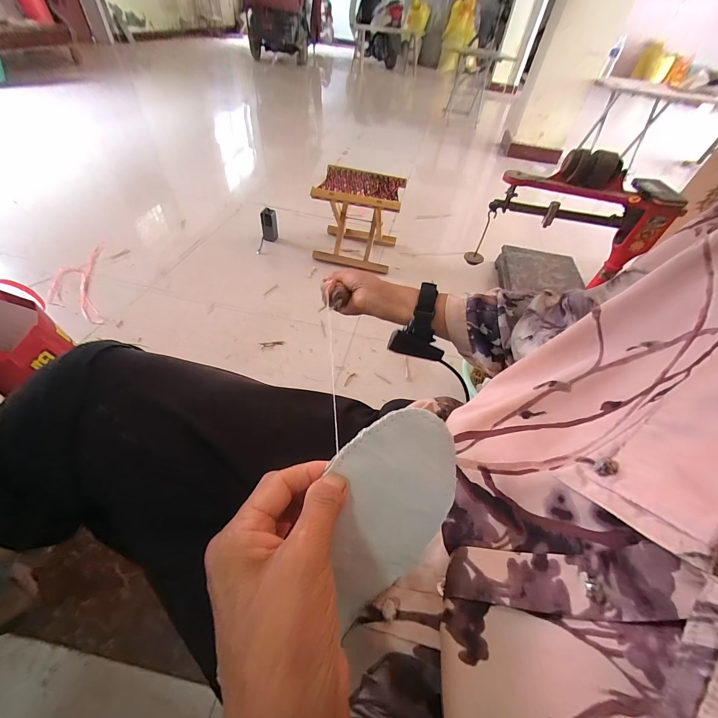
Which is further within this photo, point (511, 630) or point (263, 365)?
point (263, 365)

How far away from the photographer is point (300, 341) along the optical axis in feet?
3.413

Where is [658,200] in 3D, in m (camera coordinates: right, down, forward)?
(0.685, -0.361, 0.718)

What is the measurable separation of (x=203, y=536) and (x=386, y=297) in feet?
1.120

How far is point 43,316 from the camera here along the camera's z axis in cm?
55.1

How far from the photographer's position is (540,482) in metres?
0.188

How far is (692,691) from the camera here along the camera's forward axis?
107 millimetres

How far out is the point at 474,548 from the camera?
18.5 centimetres

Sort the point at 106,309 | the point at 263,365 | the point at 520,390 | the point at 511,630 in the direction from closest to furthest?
the point at 511,630, the point at 520,390, the point at 263,365, the point at 106,309

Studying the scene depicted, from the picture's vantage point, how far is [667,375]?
6.87 inches

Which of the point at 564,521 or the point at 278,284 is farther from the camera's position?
the point at 278,284

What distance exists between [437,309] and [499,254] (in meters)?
1.257

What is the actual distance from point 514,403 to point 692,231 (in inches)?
6.15

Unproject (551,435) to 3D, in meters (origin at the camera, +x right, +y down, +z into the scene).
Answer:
(0.126, 0.050, 0.206)

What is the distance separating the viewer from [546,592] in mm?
160

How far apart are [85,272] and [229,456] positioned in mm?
1304

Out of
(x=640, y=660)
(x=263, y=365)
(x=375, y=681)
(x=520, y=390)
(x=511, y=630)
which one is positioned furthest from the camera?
(x=263, y=365)

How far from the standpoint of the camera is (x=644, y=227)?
76.7 centimetres

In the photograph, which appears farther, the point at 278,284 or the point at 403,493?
the point at 278,284

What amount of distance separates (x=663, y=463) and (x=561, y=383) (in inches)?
3.32

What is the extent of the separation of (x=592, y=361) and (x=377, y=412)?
0.706ft

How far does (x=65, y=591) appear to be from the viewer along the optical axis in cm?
56.3

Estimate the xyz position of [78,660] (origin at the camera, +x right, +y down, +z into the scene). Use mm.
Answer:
(-454, 488, 509)
